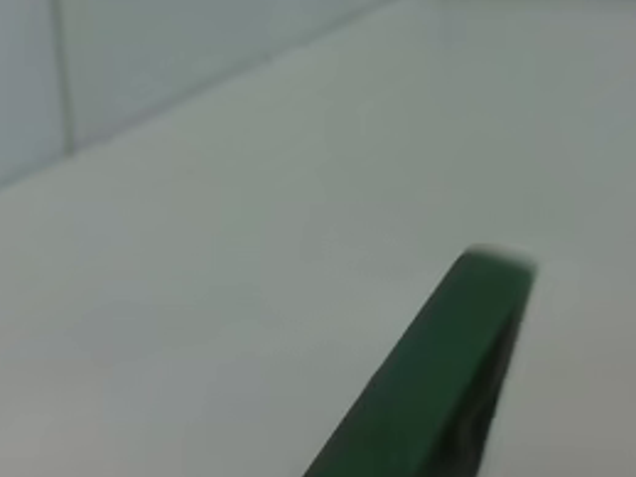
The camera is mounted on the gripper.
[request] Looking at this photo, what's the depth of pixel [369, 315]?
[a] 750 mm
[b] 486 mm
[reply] b
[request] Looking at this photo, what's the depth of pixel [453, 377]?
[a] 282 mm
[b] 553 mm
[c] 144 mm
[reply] a
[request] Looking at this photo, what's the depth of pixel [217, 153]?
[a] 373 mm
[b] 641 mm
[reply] b
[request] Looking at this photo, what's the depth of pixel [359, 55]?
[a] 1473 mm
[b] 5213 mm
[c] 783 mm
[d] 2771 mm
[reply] c
